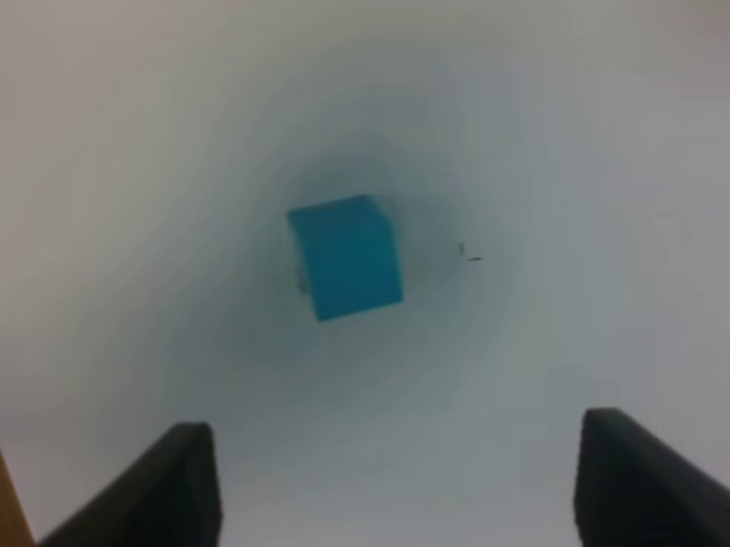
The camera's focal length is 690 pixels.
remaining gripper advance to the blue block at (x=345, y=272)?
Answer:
17.8 cm
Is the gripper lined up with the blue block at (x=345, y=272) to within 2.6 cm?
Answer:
no
